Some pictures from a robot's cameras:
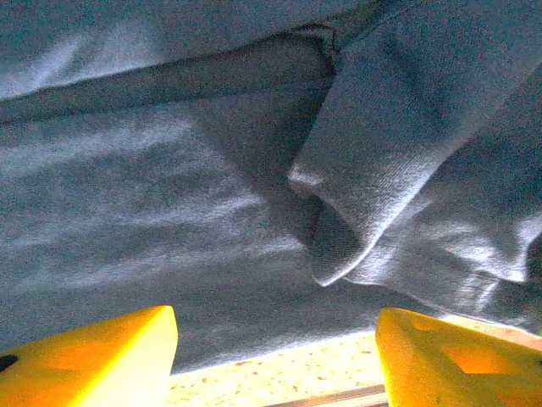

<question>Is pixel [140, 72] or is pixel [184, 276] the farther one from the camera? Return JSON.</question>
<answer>{"estimate": "pixel [184, 276]"}</answer>
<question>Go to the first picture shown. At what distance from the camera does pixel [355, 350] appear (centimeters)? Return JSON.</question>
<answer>{"estimate_cm": 16.0}</answer>
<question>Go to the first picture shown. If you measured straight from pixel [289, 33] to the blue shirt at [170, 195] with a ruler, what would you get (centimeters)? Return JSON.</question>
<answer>{"estimate_cm": 7.0}</answer>
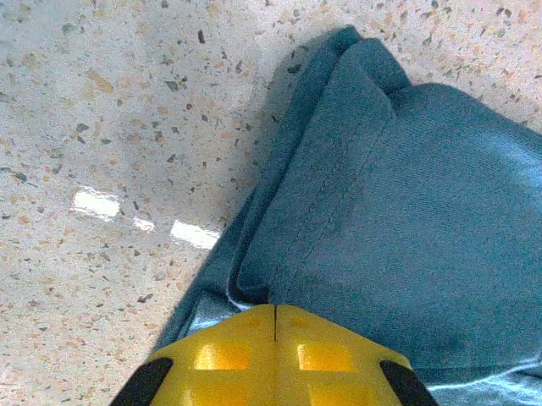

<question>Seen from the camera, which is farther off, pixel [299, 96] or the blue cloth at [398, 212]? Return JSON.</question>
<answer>{"estimate": "blue cloth at [398, 212]"}</answer>
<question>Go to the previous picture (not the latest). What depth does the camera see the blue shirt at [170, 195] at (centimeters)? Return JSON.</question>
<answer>{"estimate_cm": 12.3}</answer>
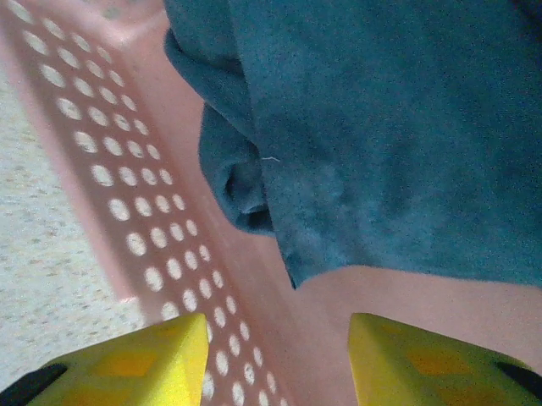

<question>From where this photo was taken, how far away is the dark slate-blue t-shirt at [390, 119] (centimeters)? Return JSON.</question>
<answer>{"estimate_cm": 11.1}</answer>
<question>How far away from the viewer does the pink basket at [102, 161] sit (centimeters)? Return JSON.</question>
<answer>{"estimate_cm": 12.8}</answer>
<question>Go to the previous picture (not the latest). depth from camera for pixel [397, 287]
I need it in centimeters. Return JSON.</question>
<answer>{"estimate_cm": 13.7}</answer>
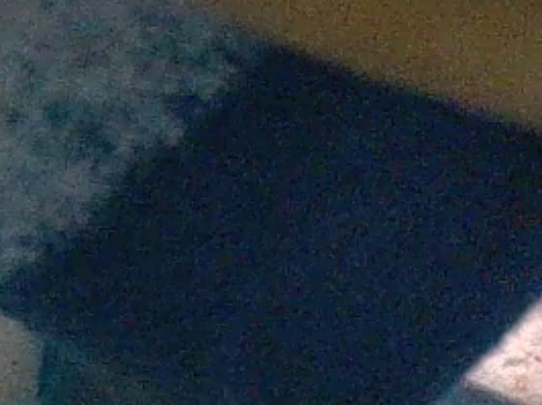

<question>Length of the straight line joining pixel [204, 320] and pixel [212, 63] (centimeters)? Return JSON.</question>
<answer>{"estimate_cm": 2.7}</answer>
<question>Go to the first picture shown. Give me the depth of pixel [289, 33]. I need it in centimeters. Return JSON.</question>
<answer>{"estimate_cm": 10.6}</answer>
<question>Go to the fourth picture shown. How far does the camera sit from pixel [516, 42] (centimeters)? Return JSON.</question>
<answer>{"estimate_cm": 8.7}</answer>
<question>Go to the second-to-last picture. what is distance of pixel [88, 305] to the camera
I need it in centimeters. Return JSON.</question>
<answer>{"estimate_cm": 21.0}</answer>
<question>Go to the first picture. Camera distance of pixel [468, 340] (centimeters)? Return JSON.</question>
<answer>{"estimate_cm": 7.0}</answer>
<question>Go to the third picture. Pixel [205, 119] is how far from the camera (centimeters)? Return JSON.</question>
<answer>{"estimate_cm": 13.7}</answer>
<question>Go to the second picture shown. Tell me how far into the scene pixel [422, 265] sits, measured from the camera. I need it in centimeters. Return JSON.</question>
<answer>{"estimate_cm": 13.6}</answer>
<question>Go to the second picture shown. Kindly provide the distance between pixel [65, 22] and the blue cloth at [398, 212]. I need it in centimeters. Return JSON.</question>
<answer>{"estimate_cm": 11.8}</answer>
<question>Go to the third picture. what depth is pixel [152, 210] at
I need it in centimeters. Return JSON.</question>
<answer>{"estimate_cm": 14.3}</answer>
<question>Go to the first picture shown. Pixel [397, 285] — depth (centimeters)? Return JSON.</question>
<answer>{"estimate_cm": 14.9}</answer>
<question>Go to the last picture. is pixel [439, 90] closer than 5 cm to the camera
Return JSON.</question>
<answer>{"estimate": false}</answer>
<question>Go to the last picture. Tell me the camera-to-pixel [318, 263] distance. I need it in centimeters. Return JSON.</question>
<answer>{"estimate_cm": 8.8}</answer>
